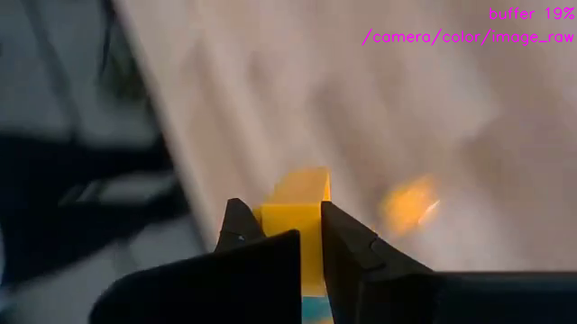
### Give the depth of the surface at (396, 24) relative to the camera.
25.6 centimetres.

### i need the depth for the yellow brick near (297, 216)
9.6 centimetres.

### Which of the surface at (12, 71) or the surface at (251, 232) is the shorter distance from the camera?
The surface at (251, 232).

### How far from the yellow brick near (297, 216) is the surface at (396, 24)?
22.9 centimetres.

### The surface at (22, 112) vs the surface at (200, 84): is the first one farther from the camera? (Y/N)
Y.

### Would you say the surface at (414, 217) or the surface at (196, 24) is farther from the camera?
The surface at (196, 24).

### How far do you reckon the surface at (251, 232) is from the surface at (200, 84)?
30.7 centimetres.

